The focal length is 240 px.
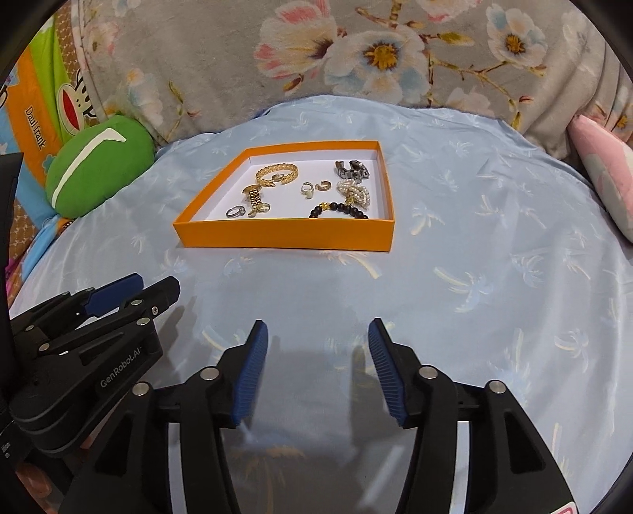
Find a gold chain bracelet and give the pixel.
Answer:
(276, 172)

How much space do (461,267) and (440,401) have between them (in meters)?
0.15

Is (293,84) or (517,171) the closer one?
(517,171)

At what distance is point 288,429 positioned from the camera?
10.9 cm

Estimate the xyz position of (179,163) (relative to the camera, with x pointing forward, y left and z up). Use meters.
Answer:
(0.402, 0.277, 0.205)

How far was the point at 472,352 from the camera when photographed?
12.5cm

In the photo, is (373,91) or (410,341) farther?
(373,91)

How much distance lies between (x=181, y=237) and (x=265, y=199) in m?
0.11

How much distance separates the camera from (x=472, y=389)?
68 mm

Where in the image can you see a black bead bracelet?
(340,208)

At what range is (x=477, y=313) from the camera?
14.4 cm

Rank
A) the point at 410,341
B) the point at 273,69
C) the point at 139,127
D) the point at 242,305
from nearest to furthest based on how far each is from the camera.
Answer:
1. the point at 410,341
2. the point at 242,305
3. the point at 273,69
4. the point at 139,127

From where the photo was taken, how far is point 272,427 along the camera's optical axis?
11.0 cm

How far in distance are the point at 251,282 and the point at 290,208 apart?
10.6 cm

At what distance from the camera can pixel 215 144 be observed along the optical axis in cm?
43.6

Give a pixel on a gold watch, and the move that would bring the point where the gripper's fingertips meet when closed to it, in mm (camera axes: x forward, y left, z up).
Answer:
(253, 194), offset (132, 74, 117)

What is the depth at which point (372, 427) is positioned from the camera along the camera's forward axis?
0.348 feet

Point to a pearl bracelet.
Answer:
(353, 192)

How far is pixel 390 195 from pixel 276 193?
14.5 centimetres

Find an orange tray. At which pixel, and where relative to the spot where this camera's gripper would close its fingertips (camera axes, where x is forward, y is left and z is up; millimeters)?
[285,236], offset (72, 28, 61)

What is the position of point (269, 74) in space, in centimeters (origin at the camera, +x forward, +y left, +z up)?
(39.9, 10.5, 40.9)

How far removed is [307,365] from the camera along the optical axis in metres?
0.14

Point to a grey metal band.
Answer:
(353, 172)
